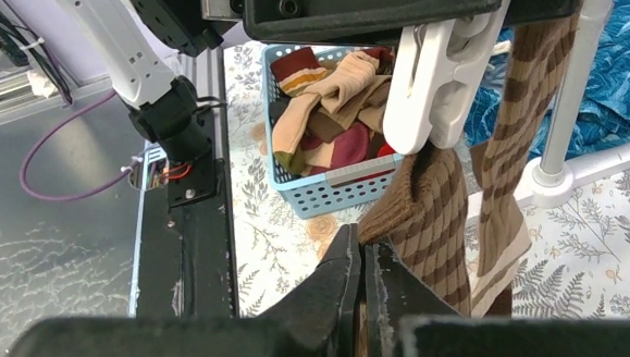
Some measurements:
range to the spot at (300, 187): 54 centimetres
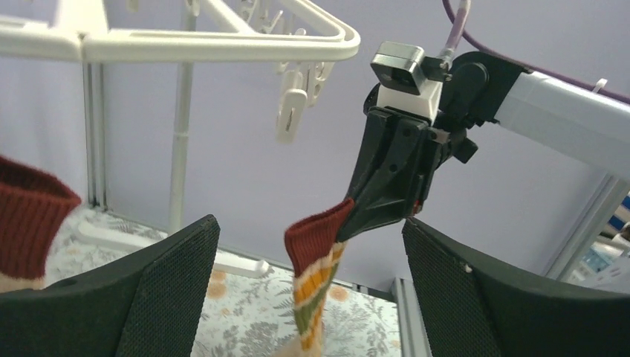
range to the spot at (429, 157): 30 centimetres
